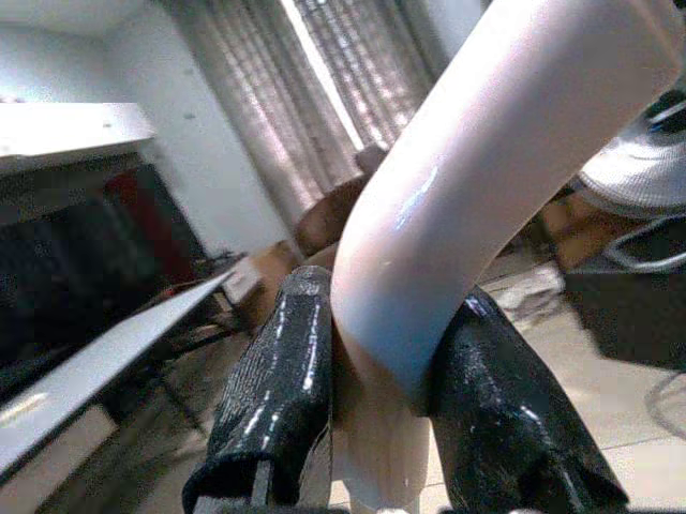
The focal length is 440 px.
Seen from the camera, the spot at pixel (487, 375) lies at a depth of 0.060 m.
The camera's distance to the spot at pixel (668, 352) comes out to 0.943 m.
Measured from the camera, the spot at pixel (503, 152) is 0.060 m away.
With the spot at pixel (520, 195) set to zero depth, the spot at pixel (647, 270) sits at 0.878 m.
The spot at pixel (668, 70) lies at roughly 0.059 m from the camera.
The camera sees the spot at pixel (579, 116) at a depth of 0.059 m.
